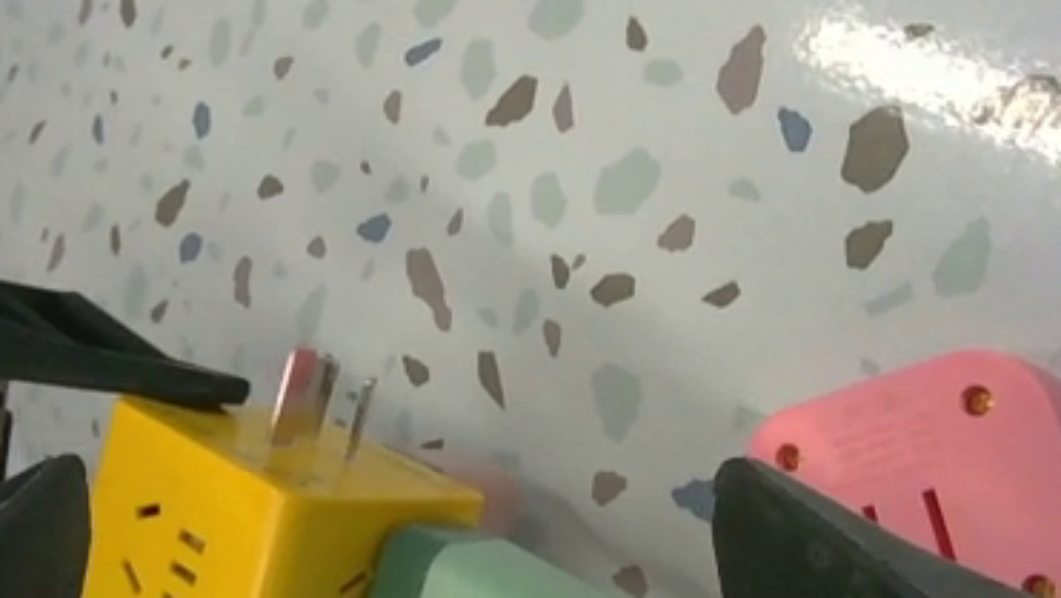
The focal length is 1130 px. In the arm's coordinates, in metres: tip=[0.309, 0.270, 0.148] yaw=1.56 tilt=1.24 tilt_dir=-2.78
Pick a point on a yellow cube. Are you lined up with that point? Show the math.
Yellow cube: at (235, 547)
Spot straight below the gripper: (863, 522)
Gap right in the image ≈ -0.058 m
Gap up in the image ≈ -0.007 m
Image right, in the arm's axes = (cos(yaw), sin(yaw)) = (cos(1.56), sin(1.56)) = (0.011, 1.000)
Image up, in the arm's axes = (-sin(yaw), cos(yaw)) = (-1.000, 0.011)
Move = gap right × image right + gap up × image up = -0.058 × (0.011, 1.000) + (-0.007) × (-1.000, 0.011) = (0.006, -0.058) m
Target = tip + move = (0.309, 0.270) + (0.006, -0.058) = (0.315, 0.212) m
Distance to move = √(0.006² + (-0.058)²) = 0.058 m
Lined up (within 0.02 m)? 0.058 ≥ 0.02, so no
